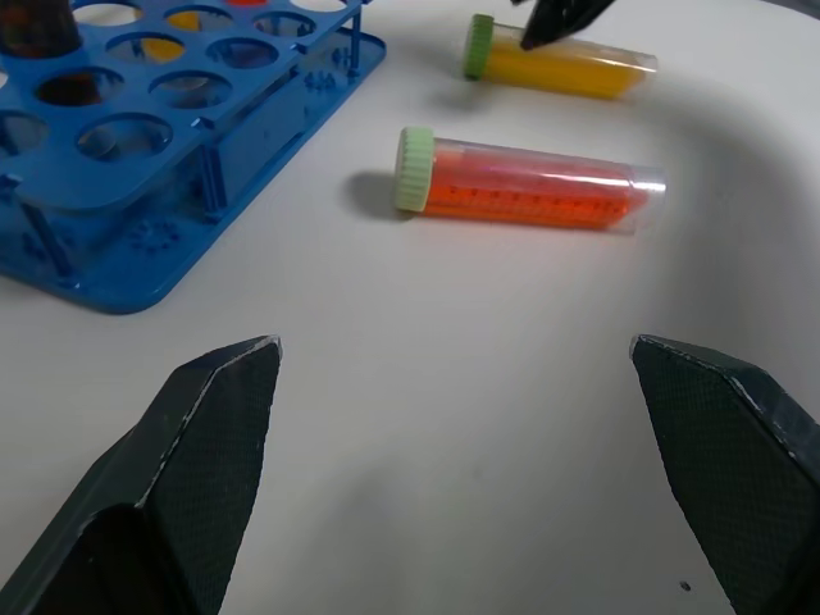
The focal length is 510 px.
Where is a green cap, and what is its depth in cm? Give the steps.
Position in the image: (417, 144)
Edges: (409, 209), (419, 127)
Size in the image = sqrt((419 - 409)^2 + (209 - 127)^2) = 83 px
Real size: about 3.4 cm
Distance = focal length * real size / size in the image = 510 * 3.4 / 83 = 20.9 cm
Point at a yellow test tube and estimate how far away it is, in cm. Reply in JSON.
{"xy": [568, 67], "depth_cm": 30.7}
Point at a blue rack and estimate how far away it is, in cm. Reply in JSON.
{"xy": [126, 173], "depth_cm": 15.1}
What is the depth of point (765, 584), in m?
0.063
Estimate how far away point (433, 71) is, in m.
0.310
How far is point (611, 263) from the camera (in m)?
0.214
